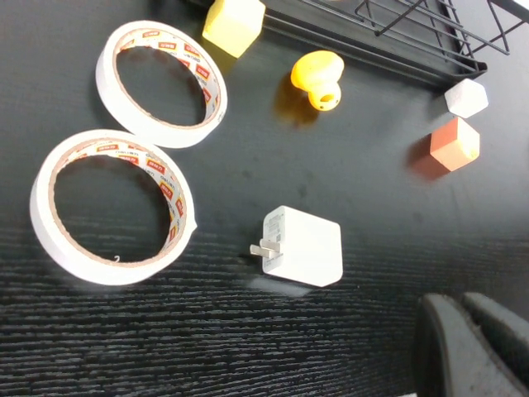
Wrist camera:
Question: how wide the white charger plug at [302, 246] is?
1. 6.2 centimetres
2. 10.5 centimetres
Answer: 1. 6.2 centimetres

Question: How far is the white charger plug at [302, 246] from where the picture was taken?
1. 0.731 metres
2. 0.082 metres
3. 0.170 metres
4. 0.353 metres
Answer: 4. 0.353 metres

